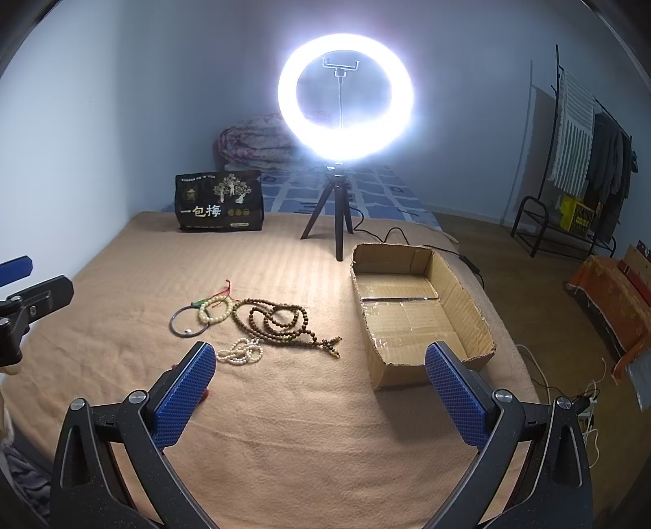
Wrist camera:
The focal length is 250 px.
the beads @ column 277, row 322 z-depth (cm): 35.6
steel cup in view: Nope
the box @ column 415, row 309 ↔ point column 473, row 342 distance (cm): 11.8
